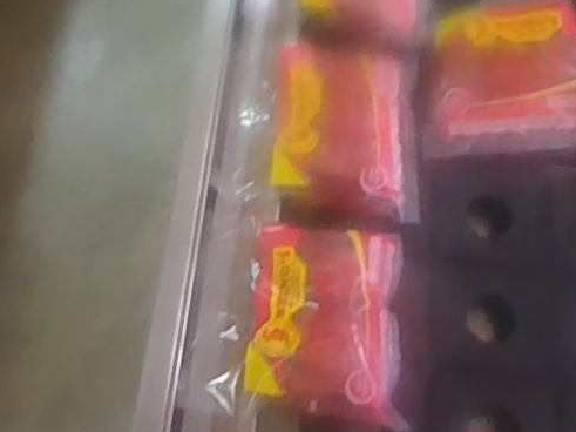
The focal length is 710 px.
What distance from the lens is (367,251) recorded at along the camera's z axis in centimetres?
52.3

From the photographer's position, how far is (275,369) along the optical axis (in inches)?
19.27

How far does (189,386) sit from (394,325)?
15.5 cm

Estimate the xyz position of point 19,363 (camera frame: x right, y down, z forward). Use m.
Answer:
(-0.505, 0.275, 1.357)

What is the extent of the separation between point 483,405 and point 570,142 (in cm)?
22.5

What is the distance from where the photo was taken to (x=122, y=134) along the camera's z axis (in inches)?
60.45

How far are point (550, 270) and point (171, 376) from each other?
0.307 m

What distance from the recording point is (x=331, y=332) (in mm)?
493

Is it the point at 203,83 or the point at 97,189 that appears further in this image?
the point at 97,189

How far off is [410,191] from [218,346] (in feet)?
0.635

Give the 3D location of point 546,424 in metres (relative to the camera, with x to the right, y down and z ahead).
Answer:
(0.192, 0.154, 0.535)

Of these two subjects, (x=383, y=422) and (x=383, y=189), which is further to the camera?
(x=383, y=189)

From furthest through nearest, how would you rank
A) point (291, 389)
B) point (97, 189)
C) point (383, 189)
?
point (97, 189), point (383, 189), point (291, 389)

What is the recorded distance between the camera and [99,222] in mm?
1485

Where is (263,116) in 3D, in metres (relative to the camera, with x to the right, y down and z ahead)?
(-0.020, -0.083, 0.584)

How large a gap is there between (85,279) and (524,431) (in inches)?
42.91

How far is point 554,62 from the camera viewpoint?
0.582m

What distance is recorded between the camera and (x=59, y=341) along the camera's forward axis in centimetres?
140.1

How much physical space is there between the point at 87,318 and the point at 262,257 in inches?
39.59

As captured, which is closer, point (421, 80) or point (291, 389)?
point (291, 389)

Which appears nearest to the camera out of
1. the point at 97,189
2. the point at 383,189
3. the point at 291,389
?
the point at 291,389

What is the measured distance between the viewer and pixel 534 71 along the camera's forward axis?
581 mm

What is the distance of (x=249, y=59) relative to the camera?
23.85 inches
